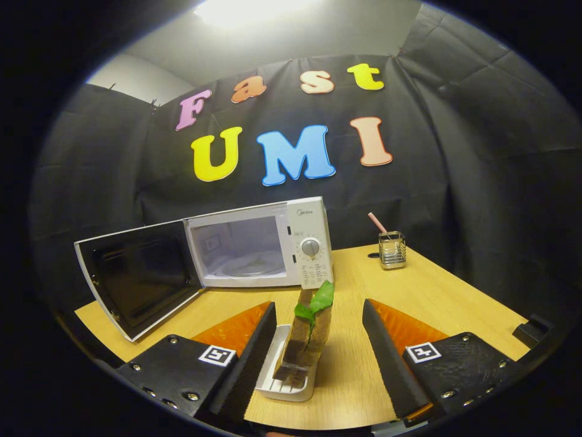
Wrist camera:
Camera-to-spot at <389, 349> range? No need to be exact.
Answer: 0.07 m
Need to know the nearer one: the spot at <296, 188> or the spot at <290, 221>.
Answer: the spot at <290, 221>
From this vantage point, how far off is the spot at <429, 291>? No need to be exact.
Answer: 0.31 m
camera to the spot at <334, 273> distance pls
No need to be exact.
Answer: 0.56 m
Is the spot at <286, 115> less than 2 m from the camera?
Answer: yes
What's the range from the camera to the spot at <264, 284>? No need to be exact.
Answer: 0.50 m
